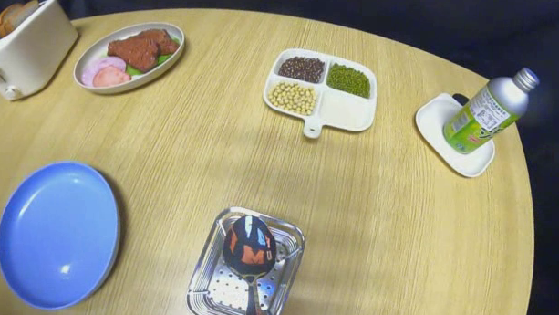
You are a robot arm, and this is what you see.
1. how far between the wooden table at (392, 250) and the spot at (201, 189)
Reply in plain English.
distance from the wooden table at (392, 250) to the spot at (201, 189) is roughly 23.4 centimetres
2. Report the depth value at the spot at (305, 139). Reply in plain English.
The z-distance from the camera to the spot at (305, 139) is 37.9 centimetres.
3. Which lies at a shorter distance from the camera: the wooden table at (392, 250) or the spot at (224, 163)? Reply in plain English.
Between the spot at (224, 163) and the wooden table at (392, 250), the nearer to the camera turns out to be the wooden table at (392, 250).
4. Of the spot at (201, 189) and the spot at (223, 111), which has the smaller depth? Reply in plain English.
Between the spot at (201, 189) and the spot at (223, 111), the one closer to the camera is the spot at (201, 189).
